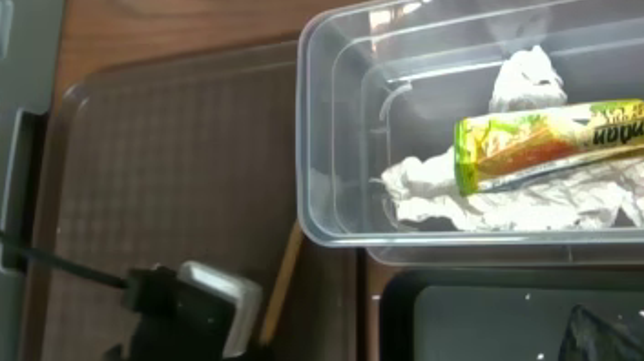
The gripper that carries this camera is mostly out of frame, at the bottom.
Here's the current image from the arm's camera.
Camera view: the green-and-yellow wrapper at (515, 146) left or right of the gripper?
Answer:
My answer: right.
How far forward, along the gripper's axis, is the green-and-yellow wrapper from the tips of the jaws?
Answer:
Around 22.9 centimeters to go.
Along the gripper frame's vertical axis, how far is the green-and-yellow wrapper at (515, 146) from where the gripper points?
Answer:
The gripper should go 7.2 centimeters down.
